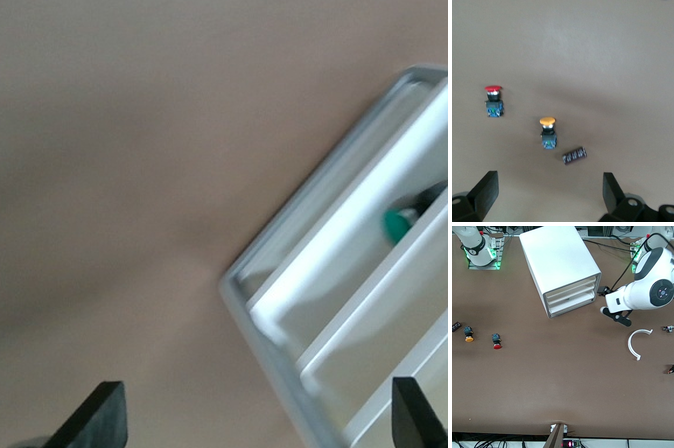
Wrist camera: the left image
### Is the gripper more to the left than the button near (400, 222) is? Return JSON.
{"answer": true}

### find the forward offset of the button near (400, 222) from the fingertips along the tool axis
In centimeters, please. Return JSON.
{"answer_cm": 22.0}

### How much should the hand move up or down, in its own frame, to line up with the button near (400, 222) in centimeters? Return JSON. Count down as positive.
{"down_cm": -4.0}

